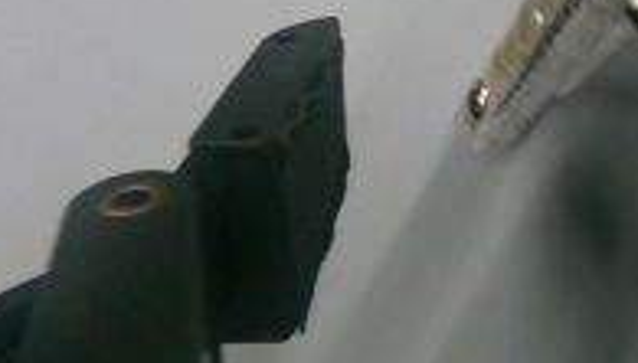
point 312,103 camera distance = 9cm
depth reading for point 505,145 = 14cm
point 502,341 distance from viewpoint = 13cm
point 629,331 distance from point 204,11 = 13cm
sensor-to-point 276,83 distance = 9cm
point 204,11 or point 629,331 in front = point 629,331
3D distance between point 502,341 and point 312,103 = 6cm
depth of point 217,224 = 9cm
